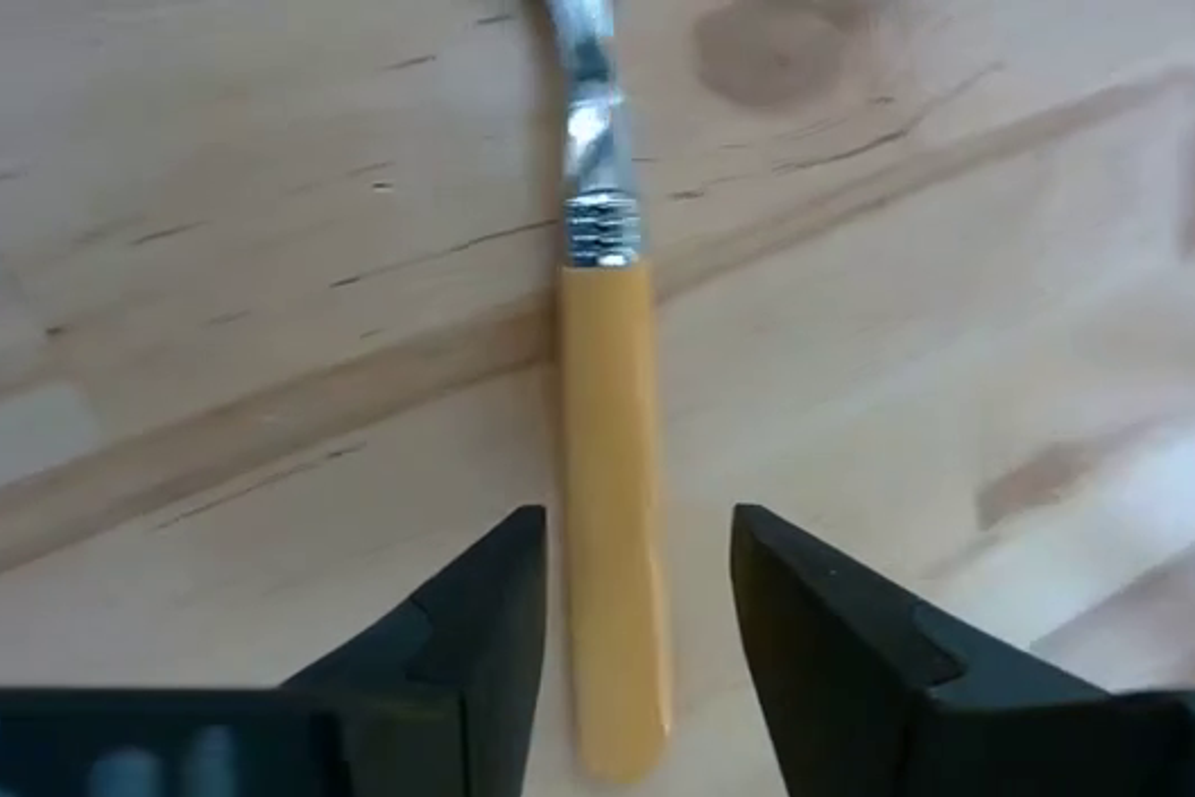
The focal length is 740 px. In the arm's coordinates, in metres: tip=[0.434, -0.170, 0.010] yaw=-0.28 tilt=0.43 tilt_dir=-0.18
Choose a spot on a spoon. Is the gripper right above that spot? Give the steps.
Spoon: pixel (612, 499)
Where the gripper would land: (614, 511)
Offset right in the picture ≈ -0.001 m
Offset up in the picture ≈ 0.002 m
Picture right, in the arm's axes = (cos(yaw), sin(yaw)) = (cos(-0.28), sin(-0.28)) = (0.961, -0.276)
Picture up, in the arm's axes = (-sin(yaw), cos(yaw)) = (0.276, 0.961)
Move = offset right × picture right + offset up × picture up = -0.001 × (0.961, -0.276) + 0.002 × (0.276, 0.961) = (0.000, 0.002) m
Target = tip + move = (0.434, -0.170) + (0.000, 0.002) = (0.434, -0.168) m
Distance to move = √(0.000² + 0.002²) = 0.002 m
Lined up (within 0.02 m)? 0.002 < 0.02, so yes
